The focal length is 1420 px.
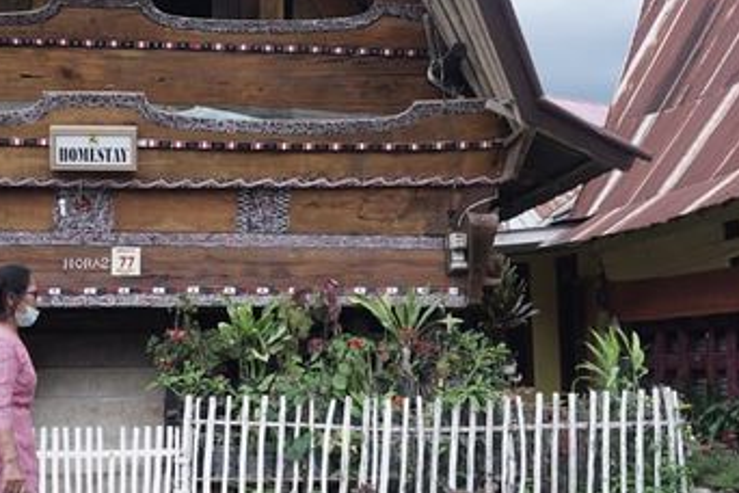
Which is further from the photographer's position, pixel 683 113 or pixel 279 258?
pixel 683 113

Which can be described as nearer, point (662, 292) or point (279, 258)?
point (279, 258)

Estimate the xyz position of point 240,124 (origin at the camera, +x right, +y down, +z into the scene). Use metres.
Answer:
(-0.96, -0.91, 10.57)

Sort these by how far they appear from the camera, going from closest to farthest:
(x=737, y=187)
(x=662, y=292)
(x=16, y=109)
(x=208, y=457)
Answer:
(x=208, y=457) → (x=16, y=109) → (x=737, y=187) → (x=662, y=292)

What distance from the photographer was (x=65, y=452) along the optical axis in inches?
336

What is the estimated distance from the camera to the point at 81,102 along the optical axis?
10320 millimetres

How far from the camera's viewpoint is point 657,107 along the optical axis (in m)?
18.6

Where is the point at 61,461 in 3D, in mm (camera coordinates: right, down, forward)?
(-1863, 1305, 8507)

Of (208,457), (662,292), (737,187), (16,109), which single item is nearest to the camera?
(208,457)

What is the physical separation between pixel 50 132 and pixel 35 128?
14 centimetres

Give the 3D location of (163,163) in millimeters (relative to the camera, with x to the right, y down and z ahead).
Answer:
(-1530, -617, 10456)

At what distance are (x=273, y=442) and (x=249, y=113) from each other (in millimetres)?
3350

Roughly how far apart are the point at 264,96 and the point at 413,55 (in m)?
1.25

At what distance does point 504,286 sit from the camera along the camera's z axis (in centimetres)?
1287

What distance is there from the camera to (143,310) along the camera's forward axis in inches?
440

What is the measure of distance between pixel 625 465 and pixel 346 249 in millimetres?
2749

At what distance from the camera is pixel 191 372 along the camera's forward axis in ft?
29.8

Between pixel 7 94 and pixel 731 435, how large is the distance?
8.47m

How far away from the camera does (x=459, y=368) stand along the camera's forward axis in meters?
9.54

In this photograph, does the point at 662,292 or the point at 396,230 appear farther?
the point at 662,292

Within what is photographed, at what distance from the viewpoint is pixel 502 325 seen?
42.7 feet

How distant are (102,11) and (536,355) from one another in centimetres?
1070

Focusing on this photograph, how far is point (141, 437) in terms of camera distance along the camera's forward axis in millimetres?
9809
